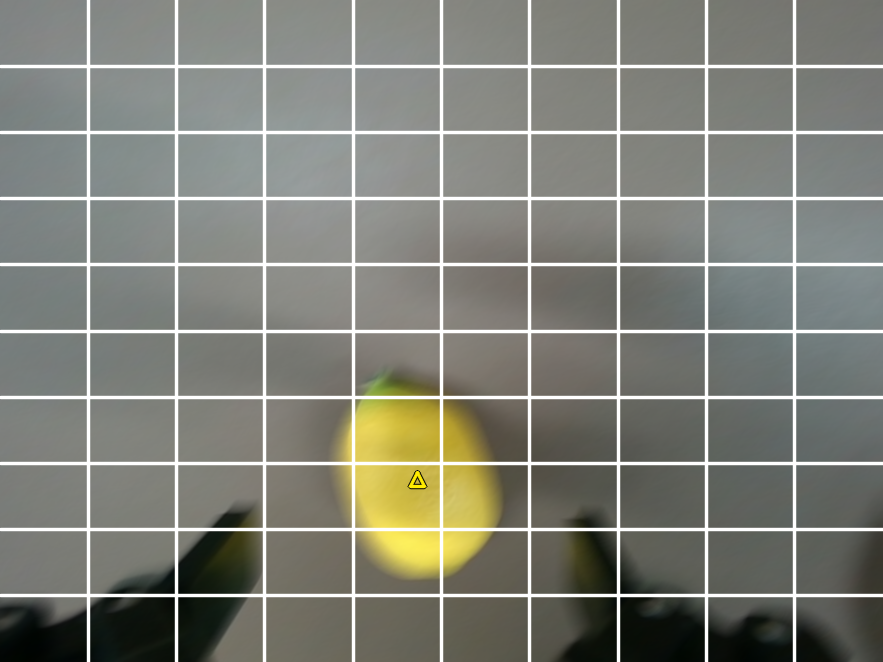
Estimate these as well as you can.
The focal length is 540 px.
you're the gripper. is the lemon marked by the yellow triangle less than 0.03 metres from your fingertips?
nope
